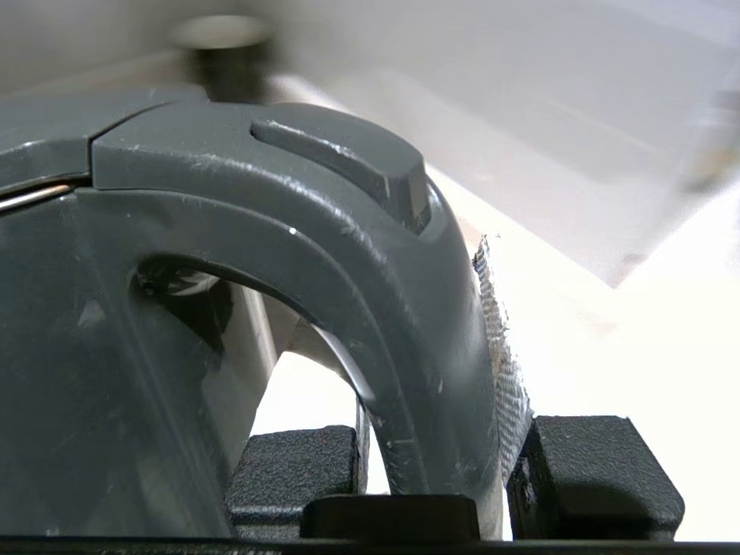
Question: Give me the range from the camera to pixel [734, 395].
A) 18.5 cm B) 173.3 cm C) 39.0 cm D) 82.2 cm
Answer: C

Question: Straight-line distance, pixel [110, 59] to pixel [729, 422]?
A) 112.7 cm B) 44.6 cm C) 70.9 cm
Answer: C

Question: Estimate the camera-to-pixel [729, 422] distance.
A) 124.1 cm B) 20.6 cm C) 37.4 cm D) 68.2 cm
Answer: C

